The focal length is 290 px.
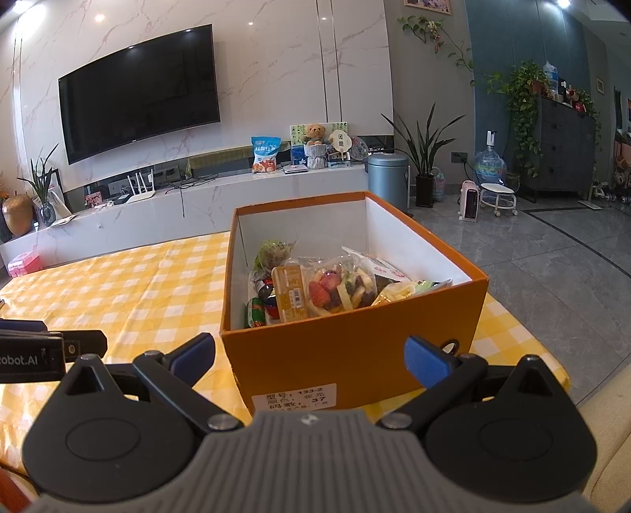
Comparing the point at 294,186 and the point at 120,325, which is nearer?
the point at 120,325

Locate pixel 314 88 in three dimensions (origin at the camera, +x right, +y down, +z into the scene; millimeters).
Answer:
(23, -1173, 1699)

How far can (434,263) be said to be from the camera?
0.938 feet

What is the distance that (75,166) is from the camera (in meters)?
1.588

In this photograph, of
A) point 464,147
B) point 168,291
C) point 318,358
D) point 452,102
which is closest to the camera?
point 318,358

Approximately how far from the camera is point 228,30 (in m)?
1.415

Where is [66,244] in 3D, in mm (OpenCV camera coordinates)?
(-1755, -160, 1584)

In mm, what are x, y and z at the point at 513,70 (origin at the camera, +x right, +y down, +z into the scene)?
(1788, -1720, 1698)

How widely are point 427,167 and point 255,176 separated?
45.62 inches

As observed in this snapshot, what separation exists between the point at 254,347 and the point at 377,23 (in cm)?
225.5

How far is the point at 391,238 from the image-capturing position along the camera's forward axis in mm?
393

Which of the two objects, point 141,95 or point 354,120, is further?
point 354,120

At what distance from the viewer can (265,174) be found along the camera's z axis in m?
1.776

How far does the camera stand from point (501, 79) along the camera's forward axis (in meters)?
1.711

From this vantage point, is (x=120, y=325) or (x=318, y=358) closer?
(x=318, y=358)

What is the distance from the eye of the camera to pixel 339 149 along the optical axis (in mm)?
1815

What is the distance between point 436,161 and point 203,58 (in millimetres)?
1835

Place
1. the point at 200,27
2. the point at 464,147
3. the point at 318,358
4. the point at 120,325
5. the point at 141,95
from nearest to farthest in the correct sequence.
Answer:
the point at 318,358, the point at 120,325, the point at 200,27, the point at 141,95, the point at 464,147

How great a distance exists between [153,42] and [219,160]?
99.3 centimetres

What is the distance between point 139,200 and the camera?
1605 mm

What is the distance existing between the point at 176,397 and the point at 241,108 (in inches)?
77.98

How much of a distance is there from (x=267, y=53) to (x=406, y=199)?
4.280 ft

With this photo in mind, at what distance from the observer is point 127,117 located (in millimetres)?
1475
